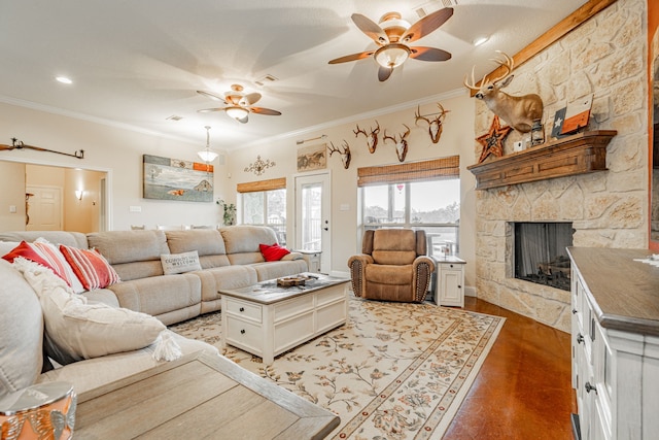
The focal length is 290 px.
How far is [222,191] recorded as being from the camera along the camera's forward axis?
7.32 metres

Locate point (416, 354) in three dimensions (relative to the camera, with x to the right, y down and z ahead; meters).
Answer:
(0.69, 1.07, 2.33)

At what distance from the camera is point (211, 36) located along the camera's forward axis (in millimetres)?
2945

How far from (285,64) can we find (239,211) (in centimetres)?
446

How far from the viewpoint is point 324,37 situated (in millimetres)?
2961

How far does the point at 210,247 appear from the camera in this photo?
3871mm

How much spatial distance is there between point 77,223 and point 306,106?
6525 millimetres

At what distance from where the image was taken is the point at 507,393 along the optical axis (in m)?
1.84

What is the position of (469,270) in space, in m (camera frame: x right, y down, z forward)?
(1.98, 0.72, 4.15)

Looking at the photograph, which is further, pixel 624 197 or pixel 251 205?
pixel 251 205

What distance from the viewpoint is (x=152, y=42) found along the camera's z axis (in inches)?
119

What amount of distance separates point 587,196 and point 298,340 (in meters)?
2.88

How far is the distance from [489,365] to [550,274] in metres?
1.63

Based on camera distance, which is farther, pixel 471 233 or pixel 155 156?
pixel 155 156

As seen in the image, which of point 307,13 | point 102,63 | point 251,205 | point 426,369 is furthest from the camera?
point 251,205

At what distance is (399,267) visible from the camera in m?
3.77

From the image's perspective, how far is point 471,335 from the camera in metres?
2.71

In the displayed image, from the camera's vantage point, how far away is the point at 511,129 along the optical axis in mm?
3486

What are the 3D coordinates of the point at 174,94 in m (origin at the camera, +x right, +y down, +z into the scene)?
(-2.26, -1.83, 4.27)

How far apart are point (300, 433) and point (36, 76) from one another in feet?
17.4

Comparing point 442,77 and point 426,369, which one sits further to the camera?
point 442,77

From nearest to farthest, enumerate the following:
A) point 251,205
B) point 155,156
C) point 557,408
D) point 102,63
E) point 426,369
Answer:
point 557,408, point 426,369, point 102,63, point 155,156, point 251,205

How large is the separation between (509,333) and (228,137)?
6.12m
